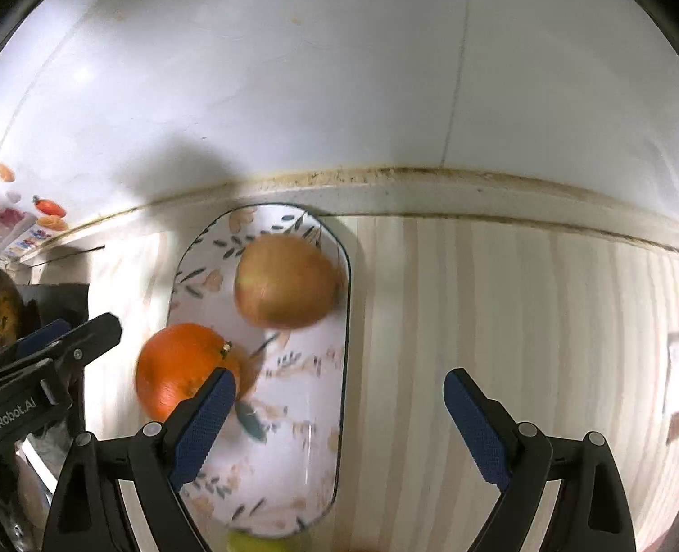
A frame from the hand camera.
[request] What's the depth to the point at (186, 298)?
[reply] Looks like 219 mm.
[request] I'd like to know which is nearer the camera: the point at (145, 198) or the point at (495, 500).
[reply] The point at (495, 500), it seems.
[request] please estimate depth for the point at (362, 252)
[reply] Close to 221 mm.
[request] Estimate how far from the lens the point at (224, 318) is.
[reply] It's roughly 221 mm from the lens.
